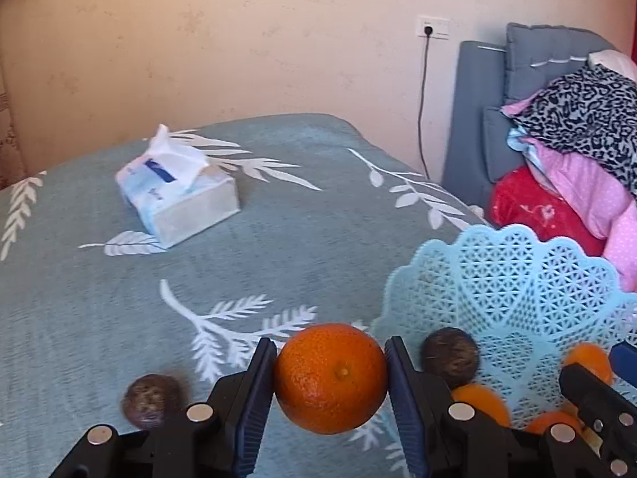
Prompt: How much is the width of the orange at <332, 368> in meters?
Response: The real width of the orange at <332, 368> is roughly 0.037 m.

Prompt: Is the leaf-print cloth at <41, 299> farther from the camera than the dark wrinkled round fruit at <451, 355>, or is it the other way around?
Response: As for the leaf-print cloth at <41, 299> and the dark wrinkled round fruit at <451, 355>, the farther away is the leaf-print cloth.

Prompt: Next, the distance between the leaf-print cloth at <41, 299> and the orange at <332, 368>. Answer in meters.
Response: The orange at <332, 368> lies at a distance from the leaf-print cloth at <41, 299> of about 0.306 m.

